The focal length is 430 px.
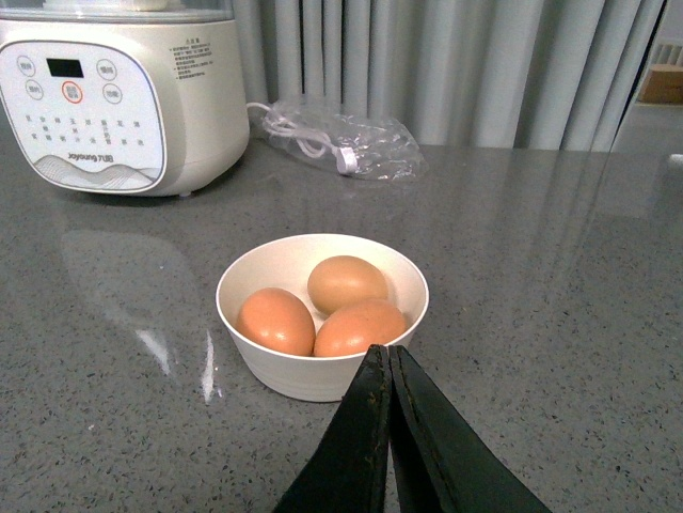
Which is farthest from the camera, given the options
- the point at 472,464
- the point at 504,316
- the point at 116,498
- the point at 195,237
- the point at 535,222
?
the point at 535,222

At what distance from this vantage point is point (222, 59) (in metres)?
0.425

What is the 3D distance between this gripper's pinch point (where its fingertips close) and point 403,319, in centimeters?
13.8

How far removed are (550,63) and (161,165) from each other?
54.0cm

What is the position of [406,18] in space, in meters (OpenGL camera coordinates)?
(0.087, 0.333, -0.578)

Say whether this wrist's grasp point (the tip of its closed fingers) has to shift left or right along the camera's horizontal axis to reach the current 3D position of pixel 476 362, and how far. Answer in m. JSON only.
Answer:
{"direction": "right", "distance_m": 0.074}

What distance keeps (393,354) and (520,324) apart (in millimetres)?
225

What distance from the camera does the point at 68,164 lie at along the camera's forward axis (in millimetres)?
399

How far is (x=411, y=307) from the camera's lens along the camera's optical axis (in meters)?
0.251

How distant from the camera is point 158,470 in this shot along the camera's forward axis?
0.195m

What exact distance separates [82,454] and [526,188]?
493 mm

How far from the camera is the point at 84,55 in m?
0.347

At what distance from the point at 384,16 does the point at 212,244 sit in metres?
0.396

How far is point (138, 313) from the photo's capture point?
0.291 m

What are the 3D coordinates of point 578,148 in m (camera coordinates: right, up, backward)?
(0.361, 0.174, -0.644)

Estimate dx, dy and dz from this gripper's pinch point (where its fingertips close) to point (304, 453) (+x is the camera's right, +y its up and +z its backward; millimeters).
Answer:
(-26, -70, -104)

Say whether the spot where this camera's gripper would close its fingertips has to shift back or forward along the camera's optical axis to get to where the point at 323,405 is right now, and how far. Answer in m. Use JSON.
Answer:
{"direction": "forward", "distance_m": 0.129}

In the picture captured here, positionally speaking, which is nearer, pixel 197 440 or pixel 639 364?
pixel 197 440

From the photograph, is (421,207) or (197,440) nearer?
(197,440)

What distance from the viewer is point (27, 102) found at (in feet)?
1.228

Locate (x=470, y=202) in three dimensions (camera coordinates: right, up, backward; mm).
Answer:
(141, 65, -468)

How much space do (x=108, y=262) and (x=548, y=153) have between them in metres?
0.592

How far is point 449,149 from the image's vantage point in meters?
0.636

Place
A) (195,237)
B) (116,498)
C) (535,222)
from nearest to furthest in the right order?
(116,498), (195,237), (535,222)

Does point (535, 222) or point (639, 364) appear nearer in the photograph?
point (639, 364)

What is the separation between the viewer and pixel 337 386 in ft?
0.698

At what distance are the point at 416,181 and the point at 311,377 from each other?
1.196 ft
